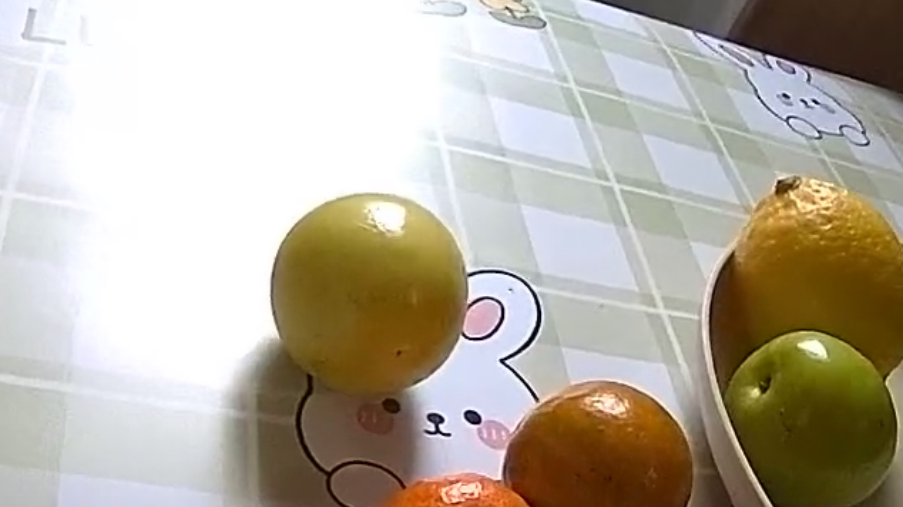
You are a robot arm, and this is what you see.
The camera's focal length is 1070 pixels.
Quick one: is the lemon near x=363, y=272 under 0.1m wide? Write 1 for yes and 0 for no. 1
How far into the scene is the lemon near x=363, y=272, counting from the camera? 0.229m.
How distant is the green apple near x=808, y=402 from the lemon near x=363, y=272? 0.114m.
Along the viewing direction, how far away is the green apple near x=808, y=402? 0.248m.
